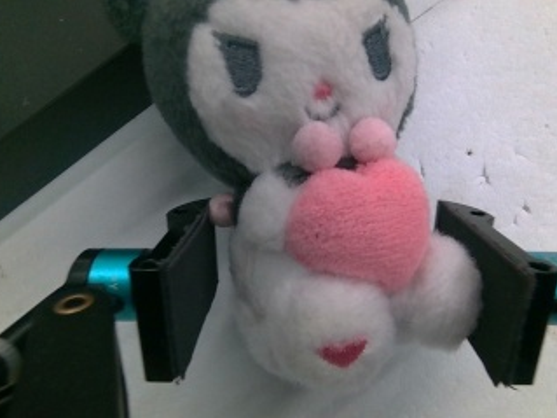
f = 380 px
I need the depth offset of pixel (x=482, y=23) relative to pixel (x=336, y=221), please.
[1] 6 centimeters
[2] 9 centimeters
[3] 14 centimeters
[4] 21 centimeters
[1] 6 centimeters
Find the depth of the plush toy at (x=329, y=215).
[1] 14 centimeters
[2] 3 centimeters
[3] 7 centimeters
[3] 7 centimeters
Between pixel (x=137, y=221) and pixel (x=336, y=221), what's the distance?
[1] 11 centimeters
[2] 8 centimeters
[2] 8 centimeters
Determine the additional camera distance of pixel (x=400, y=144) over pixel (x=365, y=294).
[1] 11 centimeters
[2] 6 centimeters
[2] 6 centimeters
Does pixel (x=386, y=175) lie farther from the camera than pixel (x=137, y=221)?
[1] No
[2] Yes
[1] No
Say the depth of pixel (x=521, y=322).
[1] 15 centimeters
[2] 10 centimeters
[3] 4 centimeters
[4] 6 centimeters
[4] 6 centimeters
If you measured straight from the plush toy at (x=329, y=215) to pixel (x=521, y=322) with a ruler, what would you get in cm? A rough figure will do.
4 centimeters.
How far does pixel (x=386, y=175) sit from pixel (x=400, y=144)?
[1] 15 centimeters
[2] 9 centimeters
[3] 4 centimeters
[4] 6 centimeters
[4] 6 centimeters
